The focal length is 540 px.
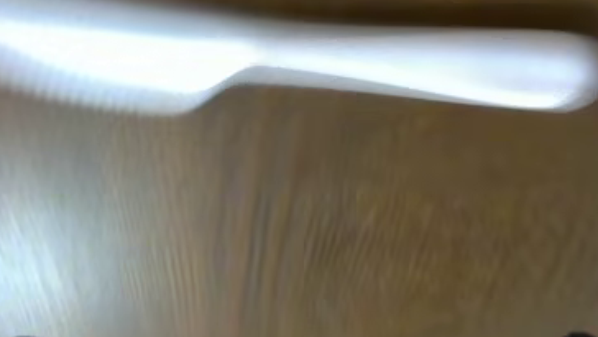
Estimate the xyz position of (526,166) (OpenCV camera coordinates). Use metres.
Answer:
(0.071, 0.000, 0.165)

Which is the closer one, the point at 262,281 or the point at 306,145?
the point at 306,145

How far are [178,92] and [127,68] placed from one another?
14 millimetres

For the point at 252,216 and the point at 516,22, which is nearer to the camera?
the point at 516,22

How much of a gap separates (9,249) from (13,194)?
0.074ft

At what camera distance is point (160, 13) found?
0.431 feet

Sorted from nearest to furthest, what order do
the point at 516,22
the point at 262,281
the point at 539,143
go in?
the point at 516,22
the point at 539,143
the point at 262,281

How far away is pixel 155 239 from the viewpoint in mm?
172

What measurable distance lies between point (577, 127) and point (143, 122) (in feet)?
0.41

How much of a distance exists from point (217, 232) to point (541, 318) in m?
0.13

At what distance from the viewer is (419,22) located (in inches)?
5.39

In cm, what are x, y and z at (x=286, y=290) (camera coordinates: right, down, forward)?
(-0.4, 4.3, 18.8)

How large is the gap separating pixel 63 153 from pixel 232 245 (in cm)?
5.9

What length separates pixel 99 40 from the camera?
134 mm

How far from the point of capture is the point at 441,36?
13.9 cm

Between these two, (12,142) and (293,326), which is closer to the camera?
(12,142)

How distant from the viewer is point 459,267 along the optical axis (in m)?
0.19

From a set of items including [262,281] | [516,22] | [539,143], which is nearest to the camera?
[516,22]

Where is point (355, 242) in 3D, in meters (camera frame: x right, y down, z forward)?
(0.019, 0.025, 0.177)

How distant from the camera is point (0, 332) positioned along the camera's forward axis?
7.55 inches

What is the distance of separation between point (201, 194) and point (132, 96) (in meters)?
0.04

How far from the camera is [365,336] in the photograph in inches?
8.08

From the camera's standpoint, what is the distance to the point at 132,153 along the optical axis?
153 millimetres
